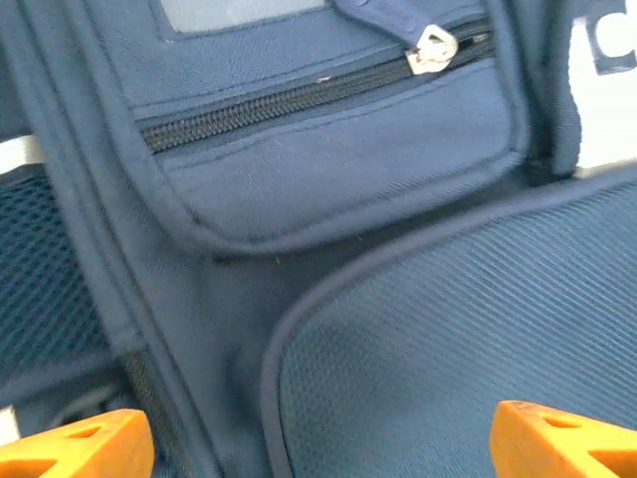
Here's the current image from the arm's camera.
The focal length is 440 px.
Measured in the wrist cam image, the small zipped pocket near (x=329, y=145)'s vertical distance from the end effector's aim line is 5 cm up.
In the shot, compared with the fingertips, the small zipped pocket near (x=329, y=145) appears higher.
